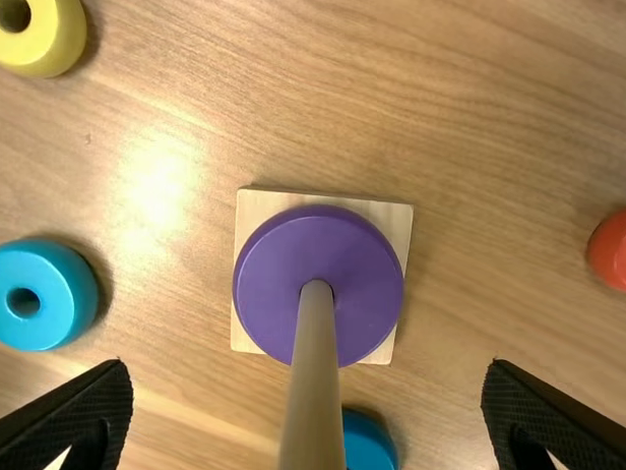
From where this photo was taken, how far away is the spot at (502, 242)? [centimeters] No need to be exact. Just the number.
21
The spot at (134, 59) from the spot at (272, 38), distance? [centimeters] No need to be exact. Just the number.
7
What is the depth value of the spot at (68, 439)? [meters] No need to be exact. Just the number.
0.07
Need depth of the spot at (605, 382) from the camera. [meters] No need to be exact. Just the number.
0.22
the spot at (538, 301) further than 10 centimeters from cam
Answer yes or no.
Yes.
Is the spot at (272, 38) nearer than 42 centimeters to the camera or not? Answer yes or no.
Yes.
